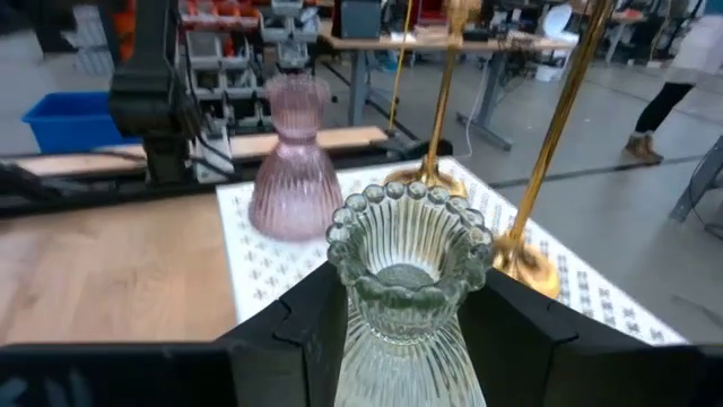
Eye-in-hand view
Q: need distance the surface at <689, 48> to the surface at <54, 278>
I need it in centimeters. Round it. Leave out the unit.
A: 344
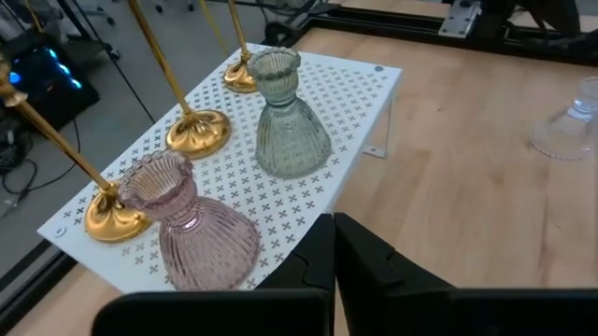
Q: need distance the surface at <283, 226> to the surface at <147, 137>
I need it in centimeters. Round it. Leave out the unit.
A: 19
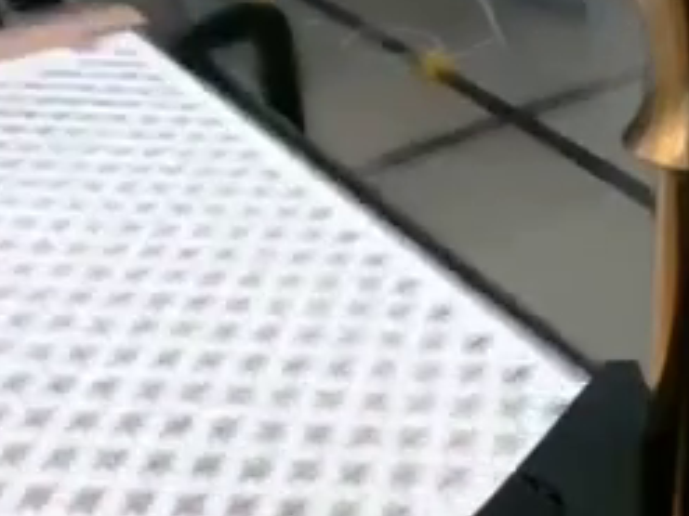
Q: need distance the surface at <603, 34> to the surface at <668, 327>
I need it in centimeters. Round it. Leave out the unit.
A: 285
